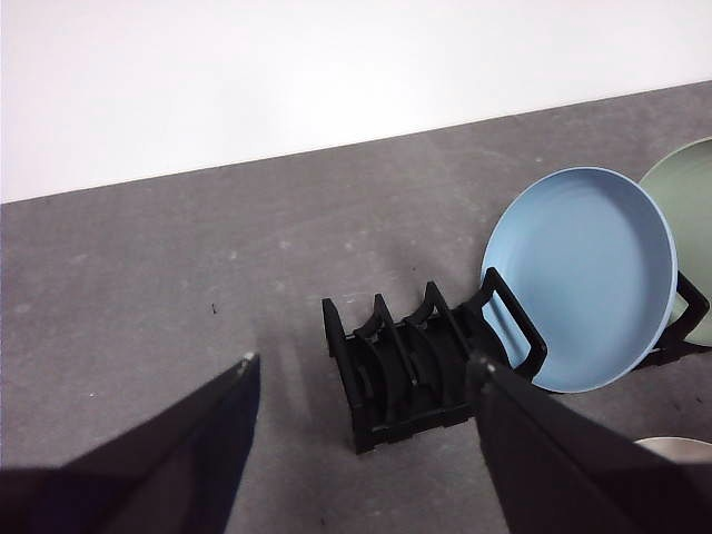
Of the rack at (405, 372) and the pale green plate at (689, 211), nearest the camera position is the rack.
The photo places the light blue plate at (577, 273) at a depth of 473mm.
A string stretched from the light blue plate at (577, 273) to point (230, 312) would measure 369mm.
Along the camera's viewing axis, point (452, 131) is 847mm out.
